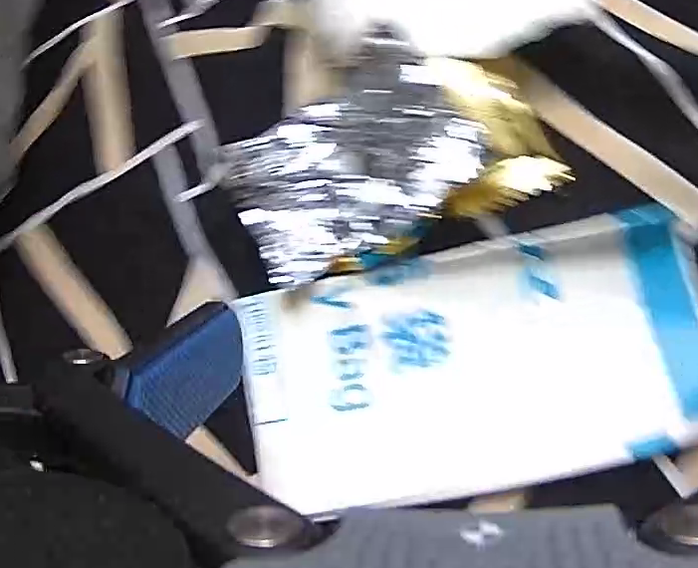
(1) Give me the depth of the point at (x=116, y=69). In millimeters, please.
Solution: 243 millimeters
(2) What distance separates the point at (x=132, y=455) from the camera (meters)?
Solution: 0.075 meters
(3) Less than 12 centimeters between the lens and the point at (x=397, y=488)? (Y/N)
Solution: N
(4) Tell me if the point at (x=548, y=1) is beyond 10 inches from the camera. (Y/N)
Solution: N
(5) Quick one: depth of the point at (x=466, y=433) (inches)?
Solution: 7.0 inches
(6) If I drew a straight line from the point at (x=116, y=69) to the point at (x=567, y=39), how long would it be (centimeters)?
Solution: 15.2 centimeters
